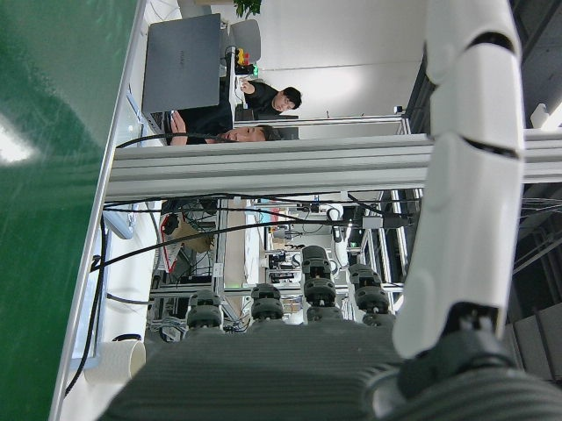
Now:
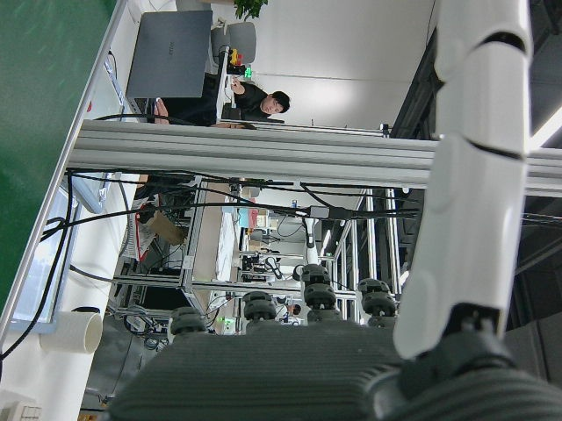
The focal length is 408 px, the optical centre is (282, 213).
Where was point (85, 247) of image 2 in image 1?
[119, 272]
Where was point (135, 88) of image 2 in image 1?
[150, 102]
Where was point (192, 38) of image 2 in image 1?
[202, 44]
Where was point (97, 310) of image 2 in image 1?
[139, 337]
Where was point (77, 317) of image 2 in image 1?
[120, 346]
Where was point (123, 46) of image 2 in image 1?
[133, 61]
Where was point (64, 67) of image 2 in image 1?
[87, 102]
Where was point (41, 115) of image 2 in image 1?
[70, 161]
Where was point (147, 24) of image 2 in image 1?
[154, 36]
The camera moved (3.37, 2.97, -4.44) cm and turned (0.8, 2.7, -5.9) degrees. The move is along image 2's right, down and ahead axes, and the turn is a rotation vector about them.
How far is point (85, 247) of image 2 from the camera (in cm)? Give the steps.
Match in image 1: (119, 272)
Lens distortion: small
Without the rotation = (119, 272) rotated by (-0.8, -2.7, 5.9) degrees = (90, 261)
Disparity in y = 261 - 247 = 14 px
Pixels from centre = 261 - 213 = 48 px
Depth = (focal length * move down - pixels from centre * move ahead) / disparity = (408 * 2.97 - 48 * (-4.44)) / 14 = (1211.76 - (-213.12)) / 14 = 1424.88 / 14 = 101.8 cm
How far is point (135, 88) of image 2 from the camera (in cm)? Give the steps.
Match in image 1: (150, 102)
Lens distortion: small
Without the rotation = (150, 102) rotated by (-0.8, -2.7, 5.9) degrees = (141, 92)
Disparity in x = 141 - 135 = 6 px, too small to triangulate
Depth ≈ 118.4 cm
